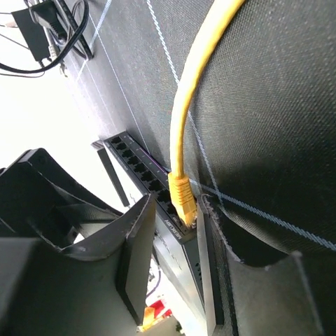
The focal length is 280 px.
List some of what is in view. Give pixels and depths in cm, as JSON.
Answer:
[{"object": "orange plug", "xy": [183, 198], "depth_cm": 14.8}]

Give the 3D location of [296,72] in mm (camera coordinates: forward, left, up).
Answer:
(62, -30, 22)

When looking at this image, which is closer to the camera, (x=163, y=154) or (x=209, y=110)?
(x=209, y=110)

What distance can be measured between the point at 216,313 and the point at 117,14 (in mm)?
149

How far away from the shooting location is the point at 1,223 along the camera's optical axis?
194 millimetres

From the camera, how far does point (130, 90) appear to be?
19.4 cm

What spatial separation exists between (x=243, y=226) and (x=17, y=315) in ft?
0.37

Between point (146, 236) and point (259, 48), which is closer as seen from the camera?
point (259, 48)

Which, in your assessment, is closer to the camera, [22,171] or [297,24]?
[297,24]

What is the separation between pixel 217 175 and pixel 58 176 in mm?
154

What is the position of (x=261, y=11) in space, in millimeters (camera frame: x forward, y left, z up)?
(63, -22, 37)

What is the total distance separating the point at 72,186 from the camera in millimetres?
234

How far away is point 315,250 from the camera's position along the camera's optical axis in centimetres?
8.6

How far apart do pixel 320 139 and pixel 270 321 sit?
43 millimetres

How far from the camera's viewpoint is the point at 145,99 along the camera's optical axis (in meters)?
0.17

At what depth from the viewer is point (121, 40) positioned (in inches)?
6.36

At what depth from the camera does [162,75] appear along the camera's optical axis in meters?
0.13

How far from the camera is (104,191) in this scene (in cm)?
90.0
